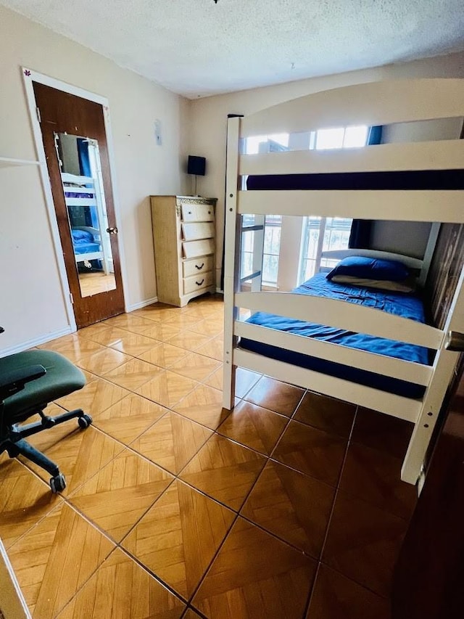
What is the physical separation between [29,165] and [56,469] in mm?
2248

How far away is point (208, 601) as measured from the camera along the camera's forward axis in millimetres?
919

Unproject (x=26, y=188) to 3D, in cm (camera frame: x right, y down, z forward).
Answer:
(-165, -97, 227)

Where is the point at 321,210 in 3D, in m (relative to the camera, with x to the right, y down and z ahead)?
(0.38, -0.42, 1.19)

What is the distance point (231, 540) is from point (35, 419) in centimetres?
134

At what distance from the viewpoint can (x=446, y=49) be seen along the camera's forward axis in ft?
7.92

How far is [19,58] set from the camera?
2.10 meters

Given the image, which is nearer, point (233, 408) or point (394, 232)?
point (233, 408)

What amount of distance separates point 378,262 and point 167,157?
9.26 ft

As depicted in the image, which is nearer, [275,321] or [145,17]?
[275,321]

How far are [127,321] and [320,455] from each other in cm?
242

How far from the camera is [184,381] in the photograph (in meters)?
2.09

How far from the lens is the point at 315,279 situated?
2686mm

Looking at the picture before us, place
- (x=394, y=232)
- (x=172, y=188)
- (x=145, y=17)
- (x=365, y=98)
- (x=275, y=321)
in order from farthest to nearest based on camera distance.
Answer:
(x=172, y=188), (x=394, y=232), (x=145, y=17), (x=275, y=321), (x=365, y=98)

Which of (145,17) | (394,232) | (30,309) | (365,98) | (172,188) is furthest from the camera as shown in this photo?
(172,188)

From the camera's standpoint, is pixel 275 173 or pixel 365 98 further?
pixel 275 173

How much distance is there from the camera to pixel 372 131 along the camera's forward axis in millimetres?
2807

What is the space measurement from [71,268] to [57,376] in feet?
5.55

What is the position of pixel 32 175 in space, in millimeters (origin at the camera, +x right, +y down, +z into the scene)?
(-1614, -1078, 2287)

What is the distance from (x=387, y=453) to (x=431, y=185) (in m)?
1.29

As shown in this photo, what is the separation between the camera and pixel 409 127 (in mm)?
2719

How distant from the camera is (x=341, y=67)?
279 cm

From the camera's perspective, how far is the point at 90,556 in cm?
103
